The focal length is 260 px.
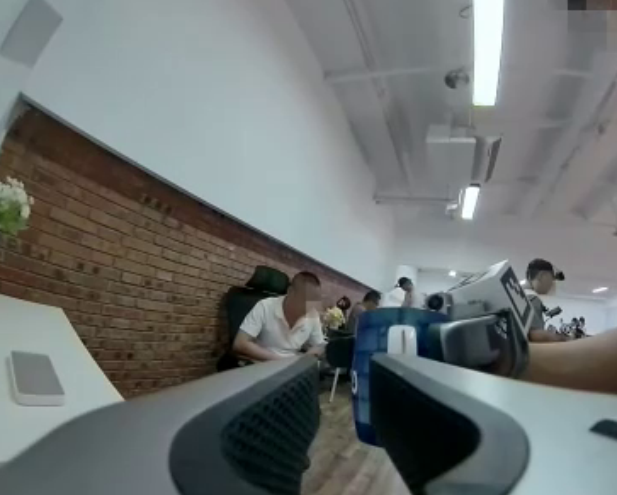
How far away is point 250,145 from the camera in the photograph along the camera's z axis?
150.9 centimetres

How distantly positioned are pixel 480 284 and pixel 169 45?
56.94 inches

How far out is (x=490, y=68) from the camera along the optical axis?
4.034 ft

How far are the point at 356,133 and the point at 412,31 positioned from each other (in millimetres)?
1320

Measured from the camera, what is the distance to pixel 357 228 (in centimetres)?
325.3

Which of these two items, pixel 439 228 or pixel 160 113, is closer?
pixel 160 113

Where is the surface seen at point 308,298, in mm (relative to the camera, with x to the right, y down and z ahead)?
(-3, 277, 1383)

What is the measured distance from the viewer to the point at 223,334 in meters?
1.680

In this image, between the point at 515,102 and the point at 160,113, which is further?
the point at 515,102

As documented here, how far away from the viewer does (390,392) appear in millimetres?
95

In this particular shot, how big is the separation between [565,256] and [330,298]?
175.23 inches

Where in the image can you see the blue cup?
[361,378]

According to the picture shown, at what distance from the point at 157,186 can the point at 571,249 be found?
5974 mm

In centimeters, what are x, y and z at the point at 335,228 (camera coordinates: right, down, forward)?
(28.5, -19.9, 270.3)

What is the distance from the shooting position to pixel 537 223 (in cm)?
368.7

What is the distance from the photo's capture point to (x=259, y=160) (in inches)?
62.93

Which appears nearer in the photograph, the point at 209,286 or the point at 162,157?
the point at 162,157

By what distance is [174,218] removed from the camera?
1296 mm
